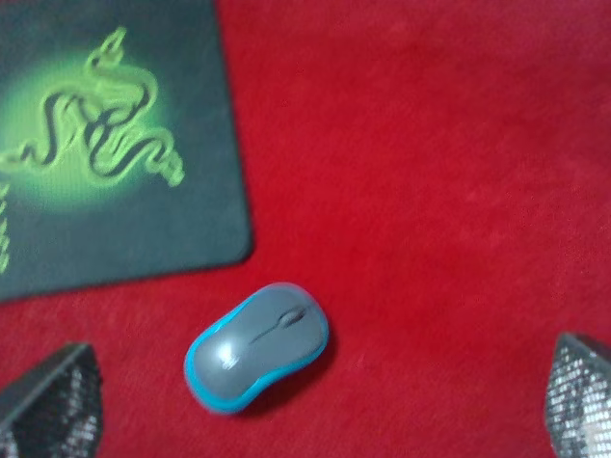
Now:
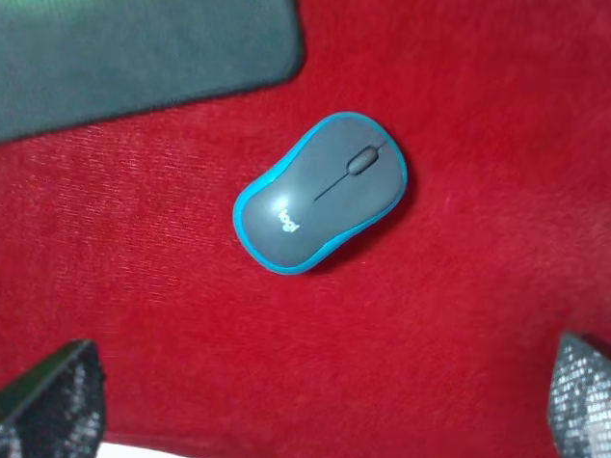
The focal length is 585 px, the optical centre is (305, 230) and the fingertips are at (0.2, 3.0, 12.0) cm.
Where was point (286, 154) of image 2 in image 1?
[231, 311]
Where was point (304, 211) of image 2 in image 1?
[241, 352]
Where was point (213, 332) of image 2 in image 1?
out of view
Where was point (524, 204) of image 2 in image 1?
[422, 364]
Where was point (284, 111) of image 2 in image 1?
[235, 284]
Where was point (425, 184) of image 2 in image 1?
[343, 344]
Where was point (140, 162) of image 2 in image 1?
[116, 320]
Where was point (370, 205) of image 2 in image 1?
[297, 350]
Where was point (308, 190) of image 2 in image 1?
[246, 336]
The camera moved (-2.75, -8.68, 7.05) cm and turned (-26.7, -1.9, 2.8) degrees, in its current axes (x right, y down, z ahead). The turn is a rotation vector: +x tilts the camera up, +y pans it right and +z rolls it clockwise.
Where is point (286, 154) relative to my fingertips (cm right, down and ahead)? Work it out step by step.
In image 1: (231, 311)
Lens distortion: small
Without the rotation = (231, 311) rotated by (26.7, 1.9, -2.8) degrees = (245, 34)
Disparity in y = 34 - 154 = -120 px
Pixels from centre = 34 - 230 = -196 px
Depth = (focal length * move down - pixels from centre * move ahead) / disparity = (585 * (-8.68) - (-196) * 7.05) / (-120) = (-5077.8 - (-1381.8)) / (-120) = -3696 / (-120) = 30.8 cm
Right of the camera = (x - centre x) * depth / focal length = (286 - 305) * 30.8 / 585 = -1.0 cm
Down from the camera = (y - centre y) * depth / focal length = (154 - 230) * 30.8 / 585 = -4.0 cm
Offset = (right, down, depth) - fingertips = (-1.0, -4.0, 30.8) - (0.2, 3.0, 12.0) = (-1.2, -7.0, 18.8) cm
Is that point where the fingertips would close? no
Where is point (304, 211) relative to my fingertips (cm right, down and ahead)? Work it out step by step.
In image 1: (241, 352)
Lens distortion: small
Without the rotation = (241, 352) rotated by (26.7, 1.9, -2.8) degrees = (260, 77)
Disparity in y = 77 - 211 = -134 px
Pixels from centre = 77 - 230 = -153 px
Depth = (focal length * move down - pixels from centre * move ahead) / disparity = (585 * (-8.68) - (-153) * 7.05) / (-134) = (-5077.8 - (-1078.65)) / (-134) = -3999.15 / (-134) = 29.8 cm
Right of the camera = (x - centre x) * depth / focal length = (304 - 305) * 29.8 / 585 = -0.1 cm
Down from the camera = (y - centre y) * depth / focal length = (211 - 230) * 29.8 / 585 = -1.0 cm
Offset = (right, down, depth) - fingertips = (-0.1, -1.0, 29.8) - (0.2, 3.0, 12.0) = (-0.3, -4.0, 17.8) cm
Is that point where the fingertips would close? no
